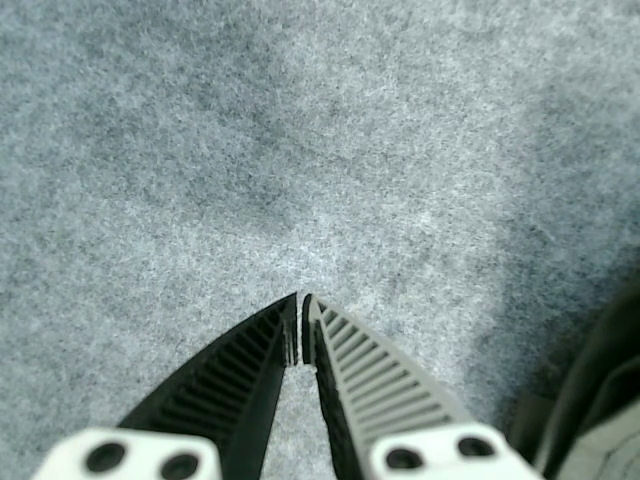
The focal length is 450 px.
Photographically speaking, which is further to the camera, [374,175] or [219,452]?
[374,175]

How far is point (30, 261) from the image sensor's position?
5.77 inches

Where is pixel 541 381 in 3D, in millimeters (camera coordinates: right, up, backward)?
(79, -50, -157)

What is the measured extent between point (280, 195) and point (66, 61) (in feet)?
0.244

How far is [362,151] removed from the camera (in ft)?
0.465

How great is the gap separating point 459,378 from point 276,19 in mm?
129

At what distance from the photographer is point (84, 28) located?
0.438 feet

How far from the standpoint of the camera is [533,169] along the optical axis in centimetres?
14.3

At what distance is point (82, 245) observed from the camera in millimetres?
146

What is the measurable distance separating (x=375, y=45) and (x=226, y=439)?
0.113 meters

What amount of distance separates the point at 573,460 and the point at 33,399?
0.180m

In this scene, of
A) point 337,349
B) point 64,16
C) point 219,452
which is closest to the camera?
point 219,452

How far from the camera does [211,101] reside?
0.137m

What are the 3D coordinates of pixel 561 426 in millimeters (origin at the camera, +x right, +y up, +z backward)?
(80, -61, -146)

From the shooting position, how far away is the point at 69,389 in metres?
0.156

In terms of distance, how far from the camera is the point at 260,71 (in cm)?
13.6

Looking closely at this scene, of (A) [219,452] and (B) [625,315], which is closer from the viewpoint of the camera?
(A) [219,452]

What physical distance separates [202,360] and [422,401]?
1.76 inches

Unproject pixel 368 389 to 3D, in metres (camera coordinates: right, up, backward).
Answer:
(0.011, -0.030, -0.089)

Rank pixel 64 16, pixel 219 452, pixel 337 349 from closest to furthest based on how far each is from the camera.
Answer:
pixel 219 452 → pixel 337 349 → pixel 64 16

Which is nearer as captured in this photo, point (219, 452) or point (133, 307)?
point (219, 452)

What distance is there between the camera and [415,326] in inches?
5.97

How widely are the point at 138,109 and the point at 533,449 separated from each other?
0.542ft
